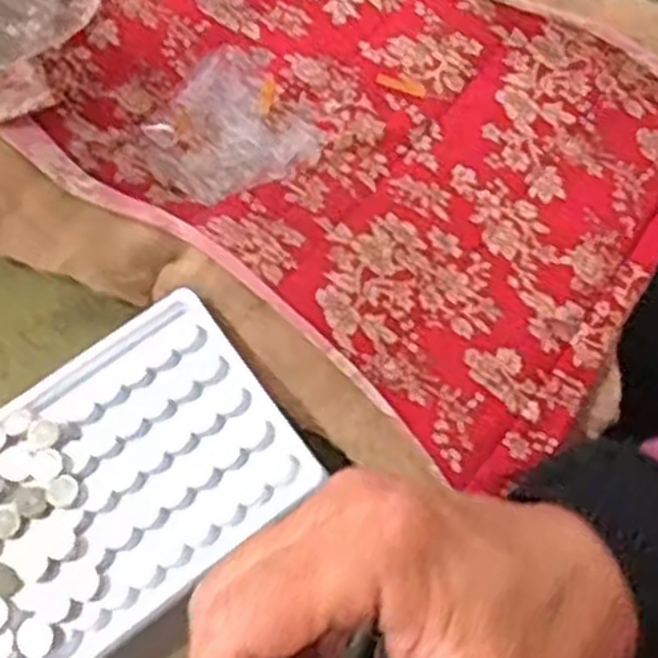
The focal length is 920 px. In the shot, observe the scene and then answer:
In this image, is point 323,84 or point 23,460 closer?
point 23,460

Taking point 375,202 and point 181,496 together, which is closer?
point 181,496

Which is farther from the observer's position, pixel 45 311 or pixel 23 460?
pixel 45 311

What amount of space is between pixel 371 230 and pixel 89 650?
0.188m

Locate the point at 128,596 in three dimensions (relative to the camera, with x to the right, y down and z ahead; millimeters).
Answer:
(-70, 92, 325)

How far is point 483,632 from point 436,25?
0.271 meters

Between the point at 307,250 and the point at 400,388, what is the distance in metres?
0.067

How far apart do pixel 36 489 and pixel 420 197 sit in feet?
0.618

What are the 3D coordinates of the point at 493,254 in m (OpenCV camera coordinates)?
(0.067, -0.031, 0.373)

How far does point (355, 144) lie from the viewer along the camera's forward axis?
1.274ft

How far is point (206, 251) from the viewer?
35.8 centimetres

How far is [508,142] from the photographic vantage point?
0.388 metres

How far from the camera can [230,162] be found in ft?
1.267

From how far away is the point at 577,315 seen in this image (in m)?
0.369

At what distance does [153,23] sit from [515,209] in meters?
0.185

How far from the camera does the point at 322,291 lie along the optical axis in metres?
0.362

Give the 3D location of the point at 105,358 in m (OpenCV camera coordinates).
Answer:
(-0.087, 0.011, 0.356)

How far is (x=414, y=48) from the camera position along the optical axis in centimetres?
40.1

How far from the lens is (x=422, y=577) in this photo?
23.4 centimetres

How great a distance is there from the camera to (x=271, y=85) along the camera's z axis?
39.5cm

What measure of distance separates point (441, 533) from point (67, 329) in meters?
0.196
